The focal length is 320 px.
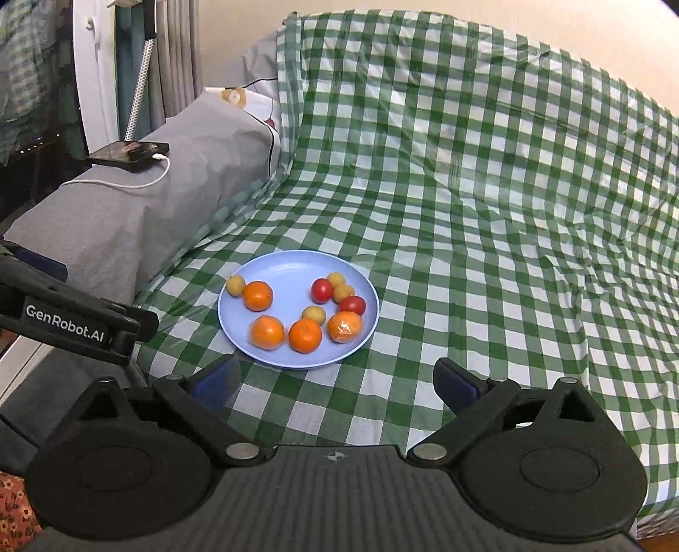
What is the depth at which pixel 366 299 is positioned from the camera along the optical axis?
1.334 ft

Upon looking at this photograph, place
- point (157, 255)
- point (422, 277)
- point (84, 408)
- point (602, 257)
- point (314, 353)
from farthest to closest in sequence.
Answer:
point (602, 257), point (422, 277), point (157, 255), point (314, 353), point (84, 408)

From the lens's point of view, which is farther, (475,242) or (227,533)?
(475,242)

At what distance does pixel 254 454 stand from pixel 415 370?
315 mm

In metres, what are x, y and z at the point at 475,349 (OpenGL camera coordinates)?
(0.173, -0.079, -0.372)

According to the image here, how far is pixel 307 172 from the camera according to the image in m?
0.692

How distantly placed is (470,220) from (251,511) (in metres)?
0.657

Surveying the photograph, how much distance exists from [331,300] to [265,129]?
0.405 m

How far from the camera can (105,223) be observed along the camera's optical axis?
0.310 m

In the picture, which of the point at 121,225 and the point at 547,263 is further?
the point at 547,263

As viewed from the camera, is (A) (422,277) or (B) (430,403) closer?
(B) (430,403)

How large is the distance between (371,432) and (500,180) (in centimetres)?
61.1

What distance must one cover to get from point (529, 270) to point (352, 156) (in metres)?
0.445

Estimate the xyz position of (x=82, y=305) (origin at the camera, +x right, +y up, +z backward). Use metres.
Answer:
(-0.108, -0.008, -0.102)

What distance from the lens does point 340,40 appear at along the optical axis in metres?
0.578

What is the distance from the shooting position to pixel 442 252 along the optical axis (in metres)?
0.508

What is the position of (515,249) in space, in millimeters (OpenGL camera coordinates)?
(339, 71, -540)

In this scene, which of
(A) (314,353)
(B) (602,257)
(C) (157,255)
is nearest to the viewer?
(A) (314,353)

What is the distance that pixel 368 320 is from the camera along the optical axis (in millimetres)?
381

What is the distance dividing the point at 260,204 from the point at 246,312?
29.0cm

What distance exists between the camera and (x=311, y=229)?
0.531 m

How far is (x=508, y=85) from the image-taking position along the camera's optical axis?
52.3cm

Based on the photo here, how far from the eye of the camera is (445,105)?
59.3 centimetres
